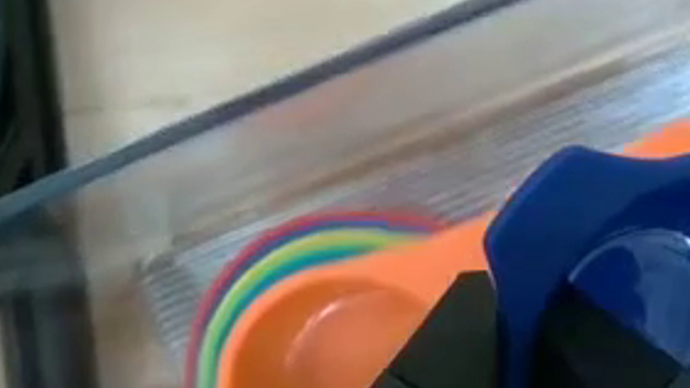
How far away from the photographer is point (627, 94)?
0.233 m

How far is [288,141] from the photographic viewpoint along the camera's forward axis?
0.846 ft

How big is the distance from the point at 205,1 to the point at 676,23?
148 millimetres

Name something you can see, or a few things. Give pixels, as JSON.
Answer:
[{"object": "nested cups", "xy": [308, 337]}]

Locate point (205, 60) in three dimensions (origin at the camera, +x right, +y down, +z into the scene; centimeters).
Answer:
(-4.4, -4.3, 26.2)

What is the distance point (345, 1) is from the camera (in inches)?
9.85

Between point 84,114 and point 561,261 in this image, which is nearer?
point 561,261

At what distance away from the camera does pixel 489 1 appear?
240mm

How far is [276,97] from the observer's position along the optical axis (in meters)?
0.258

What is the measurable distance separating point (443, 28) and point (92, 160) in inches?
4.87

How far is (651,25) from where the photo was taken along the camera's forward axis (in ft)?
0.752

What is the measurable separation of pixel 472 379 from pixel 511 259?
21 mm

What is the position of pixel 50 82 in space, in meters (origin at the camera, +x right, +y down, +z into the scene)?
(-0.095, -0.037, 0.270)

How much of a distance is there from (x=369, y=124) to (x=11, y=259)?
115mm

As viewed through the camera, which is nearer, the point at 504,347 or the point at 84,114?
the point at 504,347

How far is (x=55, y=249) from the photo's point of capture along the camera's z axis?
272 millimetres

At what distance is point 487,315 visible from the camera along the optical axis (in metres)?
0.089
